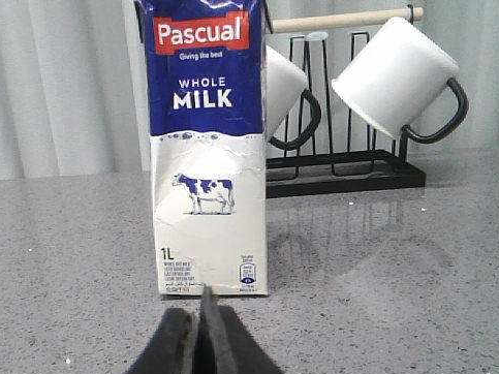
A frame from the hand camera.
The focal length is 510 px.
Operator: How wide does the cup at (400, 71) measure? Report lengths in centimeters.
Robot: 11.9 cm.
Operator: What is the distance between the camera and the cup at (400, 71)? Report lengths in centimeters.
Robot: 48.6 cm.
